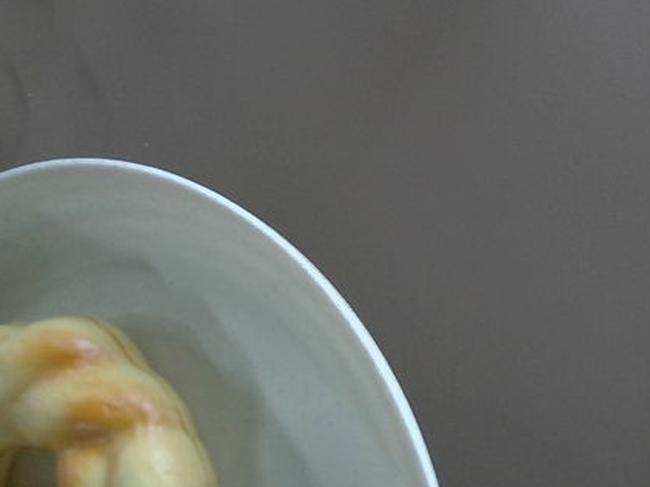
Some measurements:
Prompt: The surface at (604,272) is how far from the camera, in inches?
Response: Looks like 13.7 in.

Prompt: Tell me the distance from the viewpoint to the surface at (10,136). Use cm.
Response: 50.5 cm.

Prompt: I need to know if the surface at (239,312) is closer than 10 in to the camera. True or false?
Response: true

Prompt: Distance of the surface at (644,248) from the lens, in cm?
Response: Its depth is about 34.2 cm.

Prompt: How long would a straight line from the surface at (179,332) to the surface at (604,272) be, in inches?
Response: About 9.3 in apart.

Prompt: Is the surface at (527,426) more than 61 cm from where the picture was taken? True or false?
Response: false

